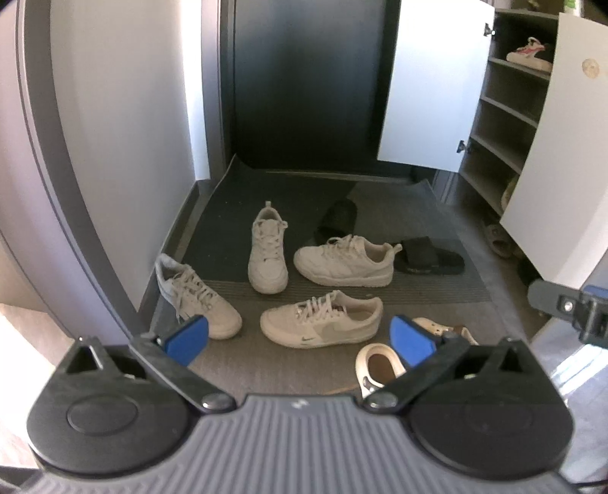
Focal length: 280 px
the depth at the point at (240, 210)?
1013 millimeters
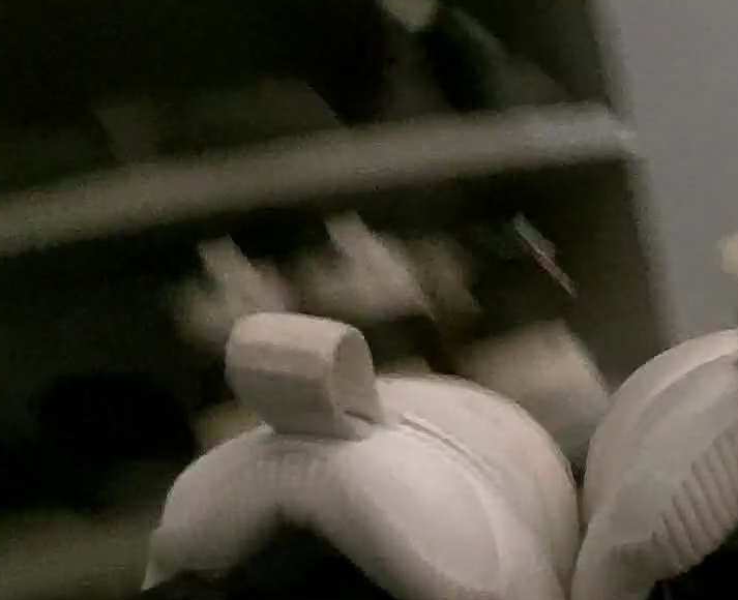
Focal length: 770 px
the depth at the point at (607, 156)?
469 millimeters
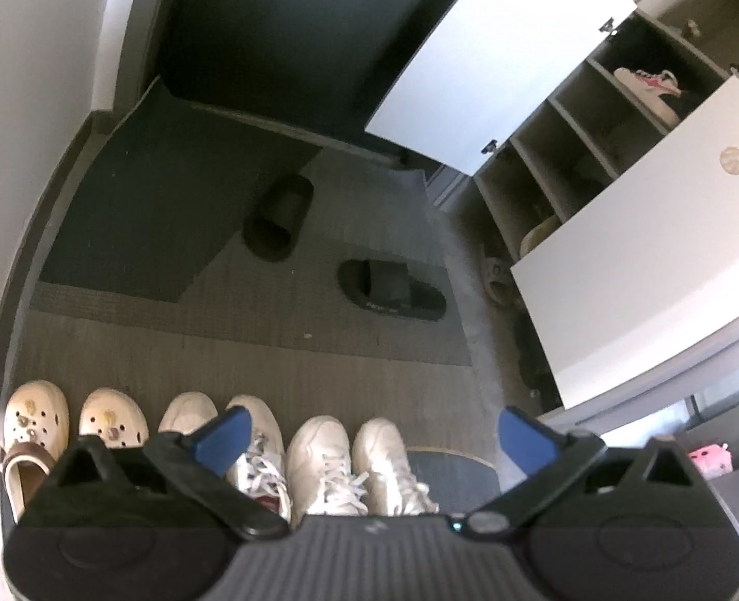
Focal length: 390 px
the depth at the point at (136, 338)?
570 millimeters
